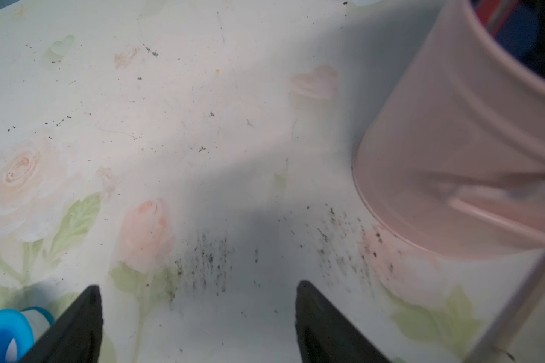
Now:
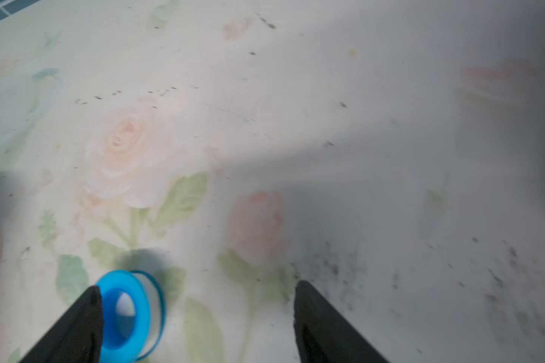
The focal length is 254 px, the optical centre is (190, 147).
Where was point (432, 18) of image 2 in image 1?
[270, 39]
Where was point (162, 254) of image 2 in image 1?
[56, 283]
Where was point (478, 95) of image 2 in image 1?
[302, 94]
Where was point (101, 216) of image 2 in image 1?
out of view
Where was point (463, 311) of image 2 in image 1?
[303, 268]
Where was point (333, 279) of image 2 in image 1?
[208, 267]
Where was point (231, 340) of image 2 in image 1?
[122, 352]
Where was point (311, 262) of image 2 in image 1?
[190, 256]
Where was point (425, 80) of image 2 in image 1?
[268, 87]
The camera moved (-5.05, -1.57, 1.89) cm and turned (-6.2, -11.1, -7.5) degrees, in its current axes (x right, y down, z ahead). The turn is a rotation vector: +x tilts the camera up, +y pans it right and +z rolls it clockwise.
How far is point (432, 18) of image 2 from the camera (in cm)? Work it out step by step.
Same point in image 1: (270, 39)
Lens distortion: small, but non-square pixels can throw off triangulation
Estimated depth ≈ 19.6 cm
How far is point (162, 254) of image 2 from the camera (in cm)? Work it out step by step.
Same point in image 1: (56, 283)
Lens distortion: small, but non-square pixels can throw off triangulation
Estimated depth ≈ 19.9 cm
